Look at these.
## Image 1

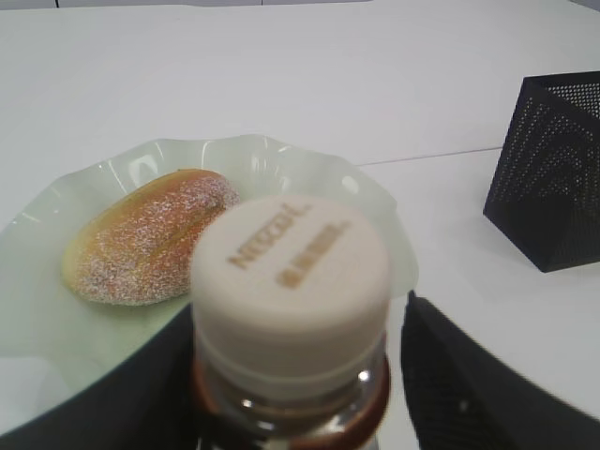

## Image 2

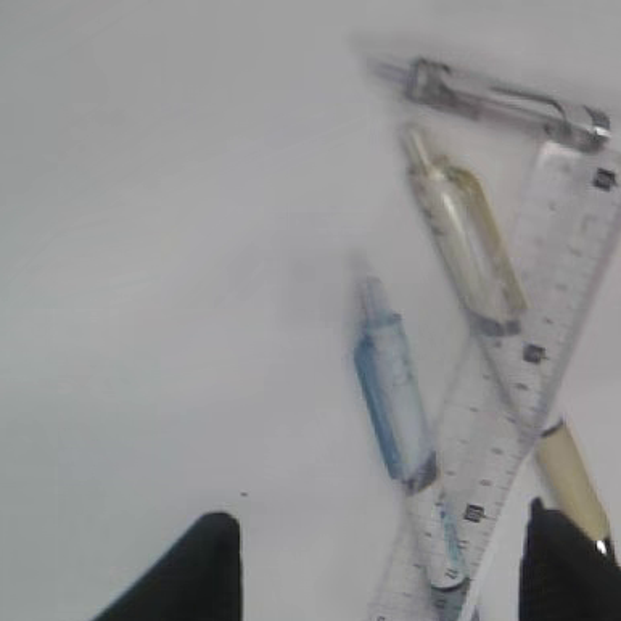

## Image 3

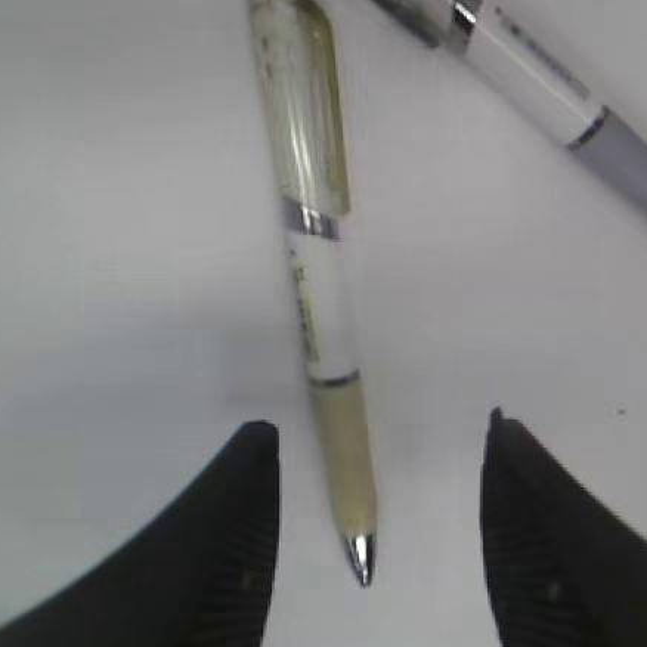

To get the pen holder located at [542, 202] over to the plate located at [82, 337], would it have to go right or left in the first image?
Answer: left
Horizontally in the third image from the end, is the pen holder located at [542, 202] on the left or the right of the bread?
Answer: right
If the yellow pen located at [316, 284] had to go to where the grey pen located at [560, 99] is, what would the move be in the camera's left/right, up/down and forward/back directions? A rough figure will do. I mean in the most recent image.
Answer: right 5 cm, then up 4 cm, then back 0 cm
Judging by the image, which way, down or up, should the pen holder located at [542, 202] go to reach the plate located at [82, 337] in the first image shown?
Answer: down
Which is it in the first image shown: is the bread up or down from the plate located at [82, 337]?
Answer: up
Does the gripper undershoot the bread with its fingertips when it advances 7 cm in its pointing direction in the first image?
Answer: yep
